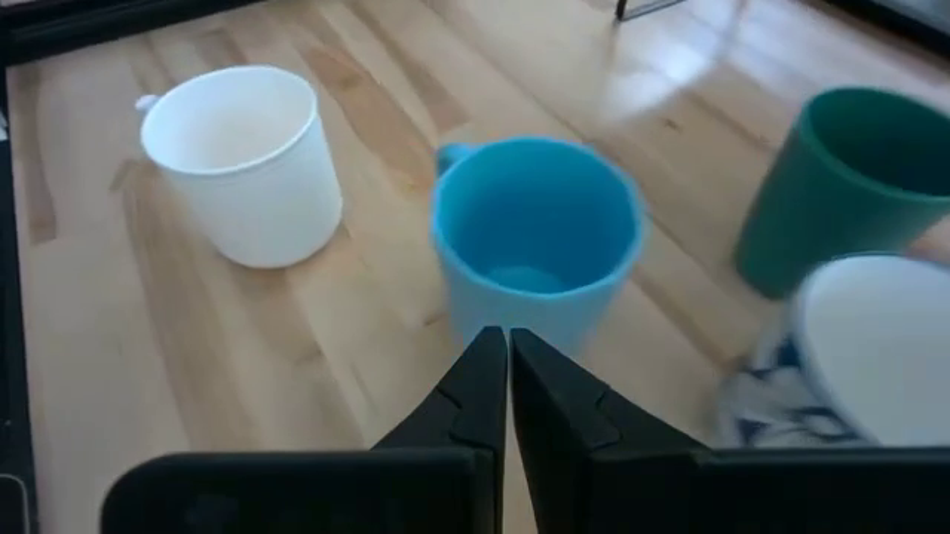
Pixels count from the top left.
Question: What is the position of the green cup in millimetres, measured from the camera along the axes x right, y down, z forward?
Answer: (164, -28, 207)

